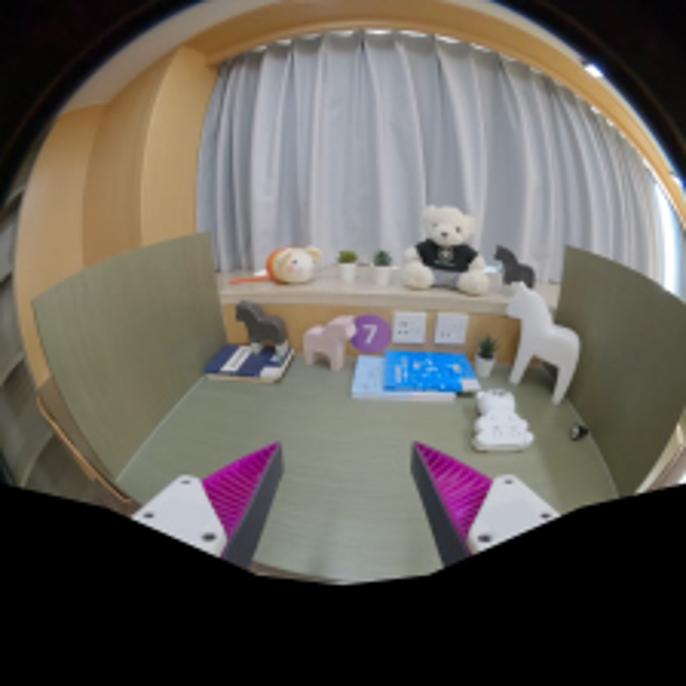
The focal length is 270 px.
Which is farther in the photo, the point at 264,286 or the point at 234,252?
the point at 234,252

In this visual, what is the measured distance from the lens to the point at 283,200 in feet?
3.226

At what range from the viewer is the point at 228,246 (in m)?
1.102

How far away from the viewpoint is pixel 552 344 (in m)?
0.495

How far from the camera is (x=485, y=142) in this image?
2.478 feet

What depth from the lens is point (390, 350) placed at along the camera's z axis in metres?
0.736

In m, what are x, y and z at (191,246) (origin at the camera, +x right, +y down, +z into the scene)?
(-0.404, -0.254, 0.596)

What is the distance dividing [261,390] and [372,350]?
31.7 cm

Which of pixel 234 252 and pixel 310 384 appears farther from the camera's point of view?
pixel 234 252

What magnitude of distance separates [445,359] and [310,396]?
1.202 ft

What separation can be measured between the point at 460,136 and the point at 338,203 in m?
0.619

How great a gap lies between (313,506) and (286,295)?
0.545 m

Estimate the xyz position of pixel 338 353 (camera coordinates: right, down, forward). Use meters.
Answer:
(-0.013, 0.030, 0.693)

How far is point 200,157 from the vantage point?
87.1 cm

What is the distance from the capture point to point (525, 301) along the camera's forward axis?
0.541 m

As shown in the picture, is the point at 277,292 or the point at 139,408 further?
the point at 277,292

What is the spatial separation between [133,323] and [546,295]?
1.204 metres

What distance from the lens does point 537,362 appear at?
680mm

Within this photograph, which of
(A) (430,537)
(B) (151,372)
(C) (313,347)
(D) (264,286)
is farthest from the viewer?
(D) (264,286)

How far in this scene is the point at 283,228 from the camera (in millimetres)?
1033

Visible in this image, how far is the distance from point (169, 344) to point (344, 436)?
46.5 cm

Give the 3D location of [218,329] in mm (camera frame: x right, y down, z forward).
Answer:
(-389, -40, 774)

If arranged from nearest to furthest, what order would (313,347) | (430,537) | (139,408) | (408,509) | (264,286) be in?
1. (430,537)
2. (408,509)
3. (139,408)
4. (313,347)
5. (264,286)
